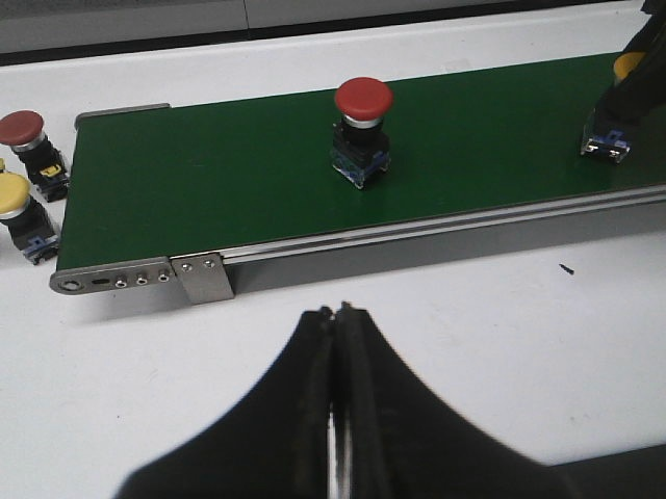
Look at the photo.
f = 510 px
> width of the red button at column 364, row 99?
3.9 centimeters
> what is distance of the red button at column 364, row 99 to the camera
34.6 centimeters
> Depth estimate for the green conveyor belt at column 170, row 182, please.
39.5 centimeters
